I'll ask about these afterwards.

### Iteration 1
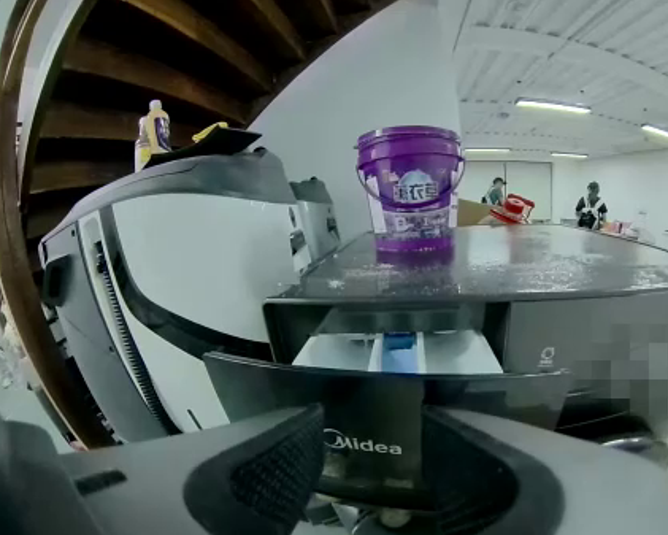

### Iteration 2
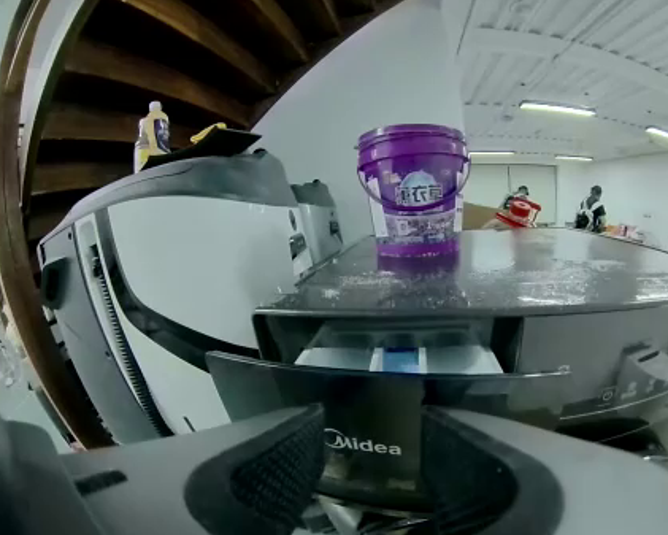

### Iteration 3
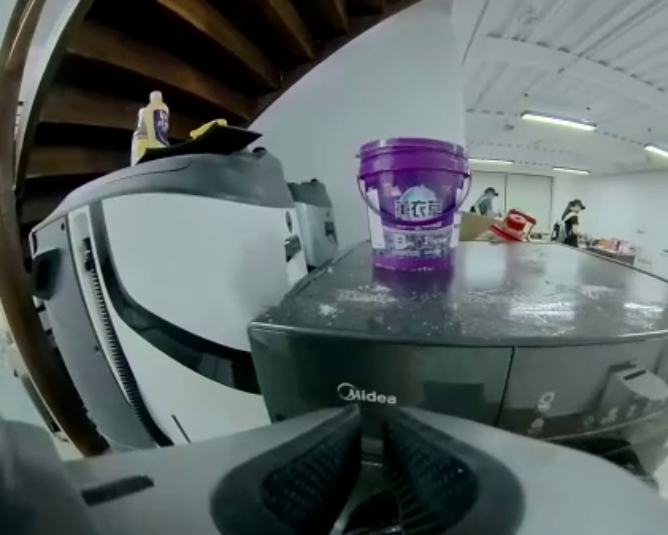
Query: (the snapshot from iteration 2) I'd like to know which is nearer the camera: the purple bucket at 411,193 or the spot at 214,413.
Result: The purple bucket at 411,193.
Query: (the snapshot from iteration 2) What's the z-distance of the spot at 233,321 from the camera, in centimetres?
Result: About 41.8 centimeters.
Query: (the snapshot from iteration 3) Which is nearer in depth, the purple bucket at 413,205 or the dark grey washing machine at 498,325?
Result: I'd say the dark grey washing machine.
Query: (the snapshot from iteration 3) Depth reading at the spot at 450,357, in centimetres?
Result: I'd say 13.9 centimeters.
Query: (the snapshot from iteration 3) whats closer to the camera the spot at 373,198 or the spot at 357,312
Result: The spot at 357,312 is closer to the camera.
